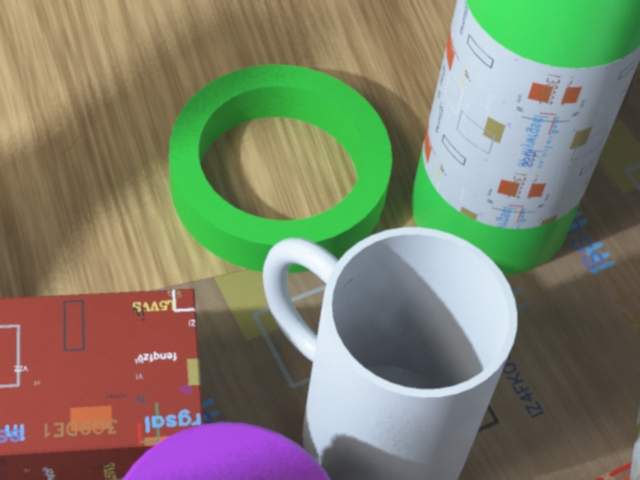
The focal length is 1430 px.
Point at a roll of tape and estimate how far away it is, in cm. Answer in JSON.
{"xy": [286, 101], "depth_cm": 68.6}
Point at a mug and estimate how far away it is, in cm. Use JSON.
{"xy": [404, 337], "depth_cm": 60.1}
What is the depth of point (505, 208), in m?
0.61
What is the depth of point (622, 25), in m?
0.52
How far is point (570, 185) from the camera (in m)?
0.61
